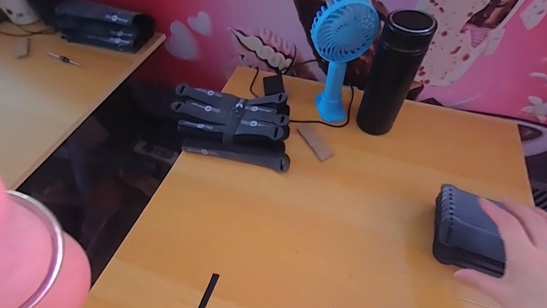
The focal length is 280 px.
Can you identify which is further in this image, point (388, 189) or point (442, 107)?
point (442, 107)

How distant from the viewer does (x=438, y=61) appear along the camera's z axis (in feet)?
1.835

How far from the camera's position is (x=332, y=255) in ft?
1.491

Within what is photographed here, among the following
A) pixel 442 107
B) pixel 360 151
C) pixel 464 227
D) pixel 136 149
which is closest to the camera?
pixel 464 227

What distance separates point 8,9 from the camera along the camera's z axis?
779 mm

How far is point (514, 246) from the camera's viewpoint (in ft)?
0.952

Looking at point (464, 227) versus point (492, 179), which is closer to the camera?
point (464, 227)

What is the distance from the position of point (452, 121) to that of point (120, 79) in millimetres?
713

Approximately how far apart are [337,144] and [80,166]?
2.198ft

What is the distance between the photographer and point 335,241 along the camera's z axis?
459 millimetres

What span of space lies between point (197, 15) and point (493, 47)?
2.032ft

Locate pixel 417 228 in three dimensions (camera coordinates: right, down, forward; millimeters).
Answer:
(233, 120, 459)

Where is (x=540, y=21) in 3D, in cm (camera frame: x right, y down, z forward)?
(43.5, -21.6, 46.3)

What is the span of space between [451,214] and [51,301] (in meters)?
0.432

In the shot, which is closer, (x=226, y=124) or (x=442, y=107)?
(x=226, y=124)

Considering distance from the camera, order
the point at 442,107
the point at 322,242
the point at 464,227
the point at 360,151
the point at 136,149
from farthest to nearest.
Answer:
the point at 136,149
the point at 442,107
the point at 360,151
the point at 322,242
the point at 464,227

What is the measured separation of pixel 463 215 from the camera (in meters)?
0.378

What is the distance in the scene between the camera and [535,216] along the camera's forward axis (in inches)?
12.19

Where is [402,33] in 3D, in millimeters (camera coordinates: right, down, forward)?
(189, -178, 417)

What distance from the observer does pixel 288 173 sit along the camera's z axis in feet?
1.645

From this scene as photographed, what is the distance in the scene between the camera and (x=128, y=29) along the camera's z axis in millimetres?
678

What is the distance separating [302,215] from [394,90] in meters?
0.262

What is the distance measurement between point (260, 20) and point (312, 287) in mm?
549
